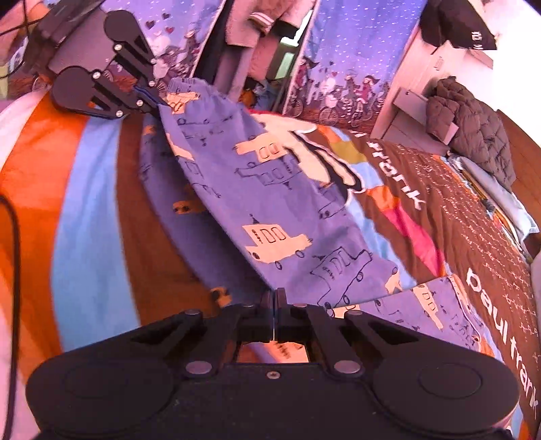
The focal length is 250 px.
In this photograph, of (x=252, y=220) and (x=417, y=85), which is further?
(x=417, y=85)

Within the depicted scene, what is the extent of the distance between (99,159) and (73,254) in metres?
0.109

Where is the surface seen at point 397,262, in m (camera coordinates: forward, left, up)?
(0.307, -0.163, -0.039)

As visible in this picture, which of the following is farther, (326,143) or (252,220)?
(326,143)

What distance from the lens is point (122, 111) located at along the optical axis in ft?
0.667

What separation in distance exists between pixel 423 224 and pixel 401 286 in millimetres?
217

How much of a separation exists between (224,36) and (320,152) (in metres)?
0.581

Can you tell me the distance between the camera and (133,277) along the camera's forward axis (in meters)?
0.160

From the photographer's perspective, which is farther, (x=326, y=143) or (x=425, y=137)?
(x=425, y=137)

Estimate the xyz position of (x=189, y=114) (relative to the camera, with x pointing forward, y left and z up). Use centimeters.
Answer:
(28.0, 10.6, 15.0)

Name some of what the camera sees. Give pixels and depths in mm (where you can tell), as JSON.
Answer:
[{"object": "printed curtain", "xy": [345, 51], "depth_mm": 788}, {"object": "black cable", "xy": [15, 237]}, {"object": "bedspread", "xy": [440, 210], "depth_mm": 516}]

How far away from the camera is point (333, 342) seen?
0.068 meters

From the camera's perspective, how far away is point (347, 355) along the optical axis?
6.0cm

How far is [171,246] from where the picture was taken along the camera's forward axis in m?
0.191

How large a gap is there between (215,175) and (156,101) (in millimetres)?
115

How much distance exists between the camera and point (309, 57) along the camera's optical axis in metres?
0.755

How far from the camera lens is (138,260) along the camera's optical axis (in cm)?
17.0

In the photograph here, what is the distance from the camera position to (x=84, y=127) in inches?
7.34
